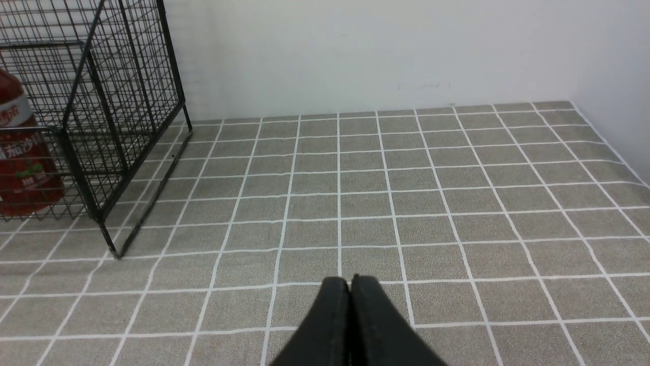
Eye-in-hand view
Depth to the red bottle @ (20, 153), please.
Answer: Approximately 0.365 m.
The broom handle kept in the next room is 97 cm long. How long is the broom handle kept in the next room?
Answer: The broom handle is 97 cm long.
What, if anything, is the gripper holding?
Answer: The gripper isn't holding anything.
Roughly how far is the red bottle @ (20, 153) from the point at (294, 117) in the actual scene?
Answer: Approximately 0.307 m.
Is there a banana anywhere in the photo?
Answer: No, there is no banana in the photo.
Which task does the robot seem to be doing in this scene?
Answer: It isn't clear, but the task may involve moving an item into or out of the black wire rack.
